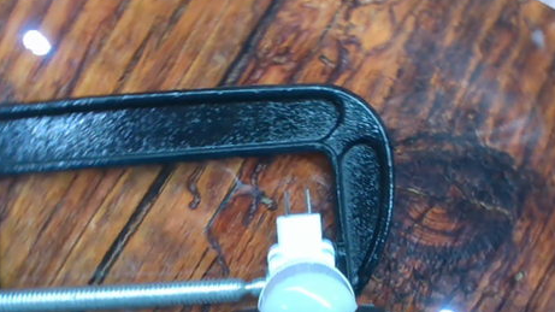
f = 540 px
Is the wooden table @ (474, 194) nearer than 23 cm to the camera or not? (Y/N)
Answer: N
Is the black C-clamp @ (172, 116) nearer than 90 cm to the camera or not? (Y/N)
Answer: Y
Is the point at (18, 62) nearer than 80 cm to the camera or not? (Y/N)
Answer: Y
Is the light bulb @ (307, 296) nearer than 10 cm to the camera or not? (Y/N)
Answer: N
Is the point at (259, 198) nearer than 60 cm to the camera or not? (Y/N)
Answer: Y
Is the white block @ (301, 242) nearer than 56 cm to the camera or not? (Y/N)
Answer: Y
